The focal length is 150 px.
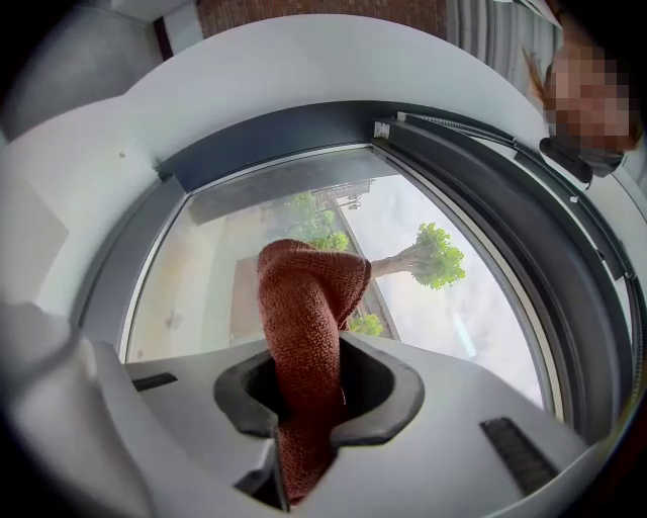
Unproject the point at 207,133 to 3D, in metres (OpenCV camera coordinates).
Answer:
(-0.294, -0.317, 0.272)

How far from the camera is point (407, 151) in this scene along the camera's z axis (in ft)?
0.935

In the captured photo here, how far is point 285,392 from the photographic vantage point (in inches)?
2.41

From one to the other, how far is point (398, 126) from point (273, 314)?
0.400 m

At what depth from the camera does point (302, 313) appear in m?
0.073

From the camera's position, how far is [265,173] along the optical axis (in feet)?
1.248

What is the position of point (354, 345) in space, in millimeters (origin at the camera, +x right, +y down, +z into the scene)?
(17, 49, 77)

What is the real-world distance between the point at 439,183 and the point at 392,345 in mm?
278

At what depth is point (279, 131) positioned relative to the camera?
312mm

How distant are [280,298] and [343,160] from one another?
41.0cm

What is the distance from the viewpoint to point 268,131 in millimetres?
306

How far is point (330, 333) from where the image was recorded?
7.4 centimetres

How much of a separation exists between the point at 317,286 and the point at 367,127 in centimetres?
46.7

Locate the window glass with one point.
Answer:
(192,273)

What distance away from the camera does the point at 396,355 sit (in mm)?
63

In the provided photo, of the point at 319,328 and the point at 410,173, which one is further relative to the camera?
the point at 410,173

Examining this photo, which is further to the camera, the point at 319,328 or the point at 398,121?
the point at 398,121
